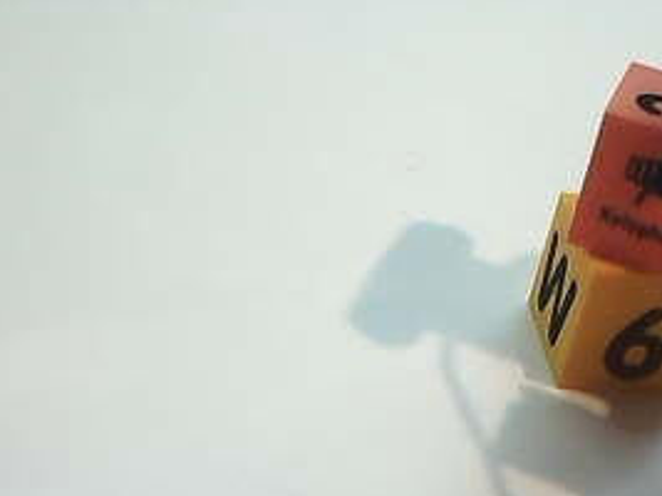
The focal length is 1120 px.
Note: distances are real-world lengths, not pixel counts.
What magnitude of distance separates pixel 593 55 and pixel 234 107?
0.242 metres

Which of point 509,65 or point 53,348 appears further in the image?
point 509,65

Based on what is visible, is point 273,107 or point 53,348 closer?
point 53,348

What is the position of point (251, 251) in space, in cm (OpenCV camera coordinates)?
(-3.0, 0.1, 43.2)

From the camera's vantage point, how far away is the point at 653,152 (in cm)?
34.5

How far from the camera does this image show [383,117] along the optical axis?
53.9 cm

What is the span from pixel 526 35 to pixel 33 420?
415 mm

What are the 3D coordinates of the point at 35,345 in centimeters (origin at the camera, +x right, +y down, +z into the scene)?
(-9.2, 3.0, 37.3)

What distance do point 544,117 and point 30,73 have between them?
0.818 feet

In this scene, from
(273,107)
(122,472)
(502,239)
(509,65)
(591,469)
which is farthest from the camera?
(509,65)

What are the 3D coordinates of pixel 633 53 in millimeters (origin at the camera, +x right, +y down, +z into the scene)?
(184, -118, 667)

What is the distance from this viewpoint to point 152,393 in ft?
1.185

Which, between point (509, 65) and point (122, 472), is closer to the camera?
point (122, 472)

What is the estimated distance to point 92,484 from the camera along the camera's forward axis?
0.329 m

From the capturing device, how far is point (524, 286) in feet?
1.439

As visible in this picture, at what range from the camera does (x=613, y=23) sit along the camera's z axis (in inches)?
27.70

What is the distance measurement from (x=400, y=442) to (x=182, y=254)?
0.116 m

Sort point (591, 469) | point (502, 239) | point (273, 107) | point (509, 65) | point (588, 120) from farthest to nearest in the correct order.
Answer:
point (509, 65) > point (588, 120) > point (273, 107) > point (502, 239) > point (591, 469)

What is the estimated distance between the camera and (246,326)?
0.394 m

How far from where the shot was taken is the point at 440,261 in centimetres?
44.4

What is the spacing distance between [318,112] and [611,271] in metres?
0.211

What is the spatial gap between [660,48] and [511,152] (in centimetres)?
20.5

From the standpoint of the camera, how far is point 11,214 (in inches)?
16.90
